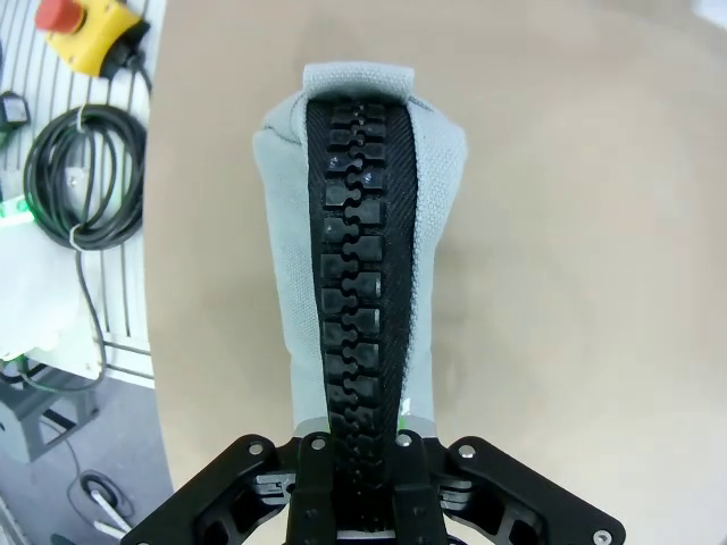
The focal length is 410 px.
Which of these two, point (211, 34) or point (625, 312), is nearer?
point (211, 34)

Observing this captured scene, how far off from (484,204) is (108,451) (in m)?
1.81

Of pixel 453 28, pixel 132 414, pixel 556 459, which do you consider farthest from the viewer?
pixel 132 414

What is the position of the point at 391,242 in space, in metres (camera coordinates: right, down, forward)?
(0.006, -0.008, 0.086)

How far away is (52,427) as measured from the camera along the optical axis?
122.2 centimetres

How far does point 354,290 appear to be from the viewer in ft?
0.28

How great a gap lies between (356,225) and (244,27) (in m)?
0.17

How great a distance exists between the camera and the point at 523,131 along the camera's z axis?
189 mm

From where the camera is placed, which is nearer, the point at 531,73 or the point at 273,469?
the point at 273,469

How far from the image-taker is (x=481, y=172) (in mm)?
198

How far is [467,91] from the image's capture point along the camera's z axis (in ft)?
0.61

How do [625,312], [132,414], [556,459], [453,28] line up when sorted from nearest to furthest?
[453,28] → [625,312] → [556,459] → [132,414]

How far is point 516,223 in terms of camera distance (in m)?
0.20

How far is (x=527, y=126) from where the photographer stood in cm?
18.8

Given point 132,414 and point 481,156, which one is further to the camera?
point 132,414

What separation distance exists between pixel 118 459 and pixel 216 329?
1.66m

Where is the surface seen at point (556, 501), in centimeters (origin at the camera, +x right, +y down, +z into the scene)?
(4.4, 5.1, 7.9)

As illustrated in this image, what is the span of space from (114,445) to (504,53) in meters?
1.81

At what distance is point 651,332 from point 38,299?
52.2cm

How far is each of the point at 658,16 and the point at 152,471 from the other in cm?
184.7

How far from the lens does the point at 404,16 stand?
0.585 ft

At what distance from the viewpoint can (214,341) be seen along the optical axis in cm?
24.0

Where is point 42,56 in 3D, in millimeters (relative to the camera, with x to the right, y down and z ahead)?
(-371, -259, 318)
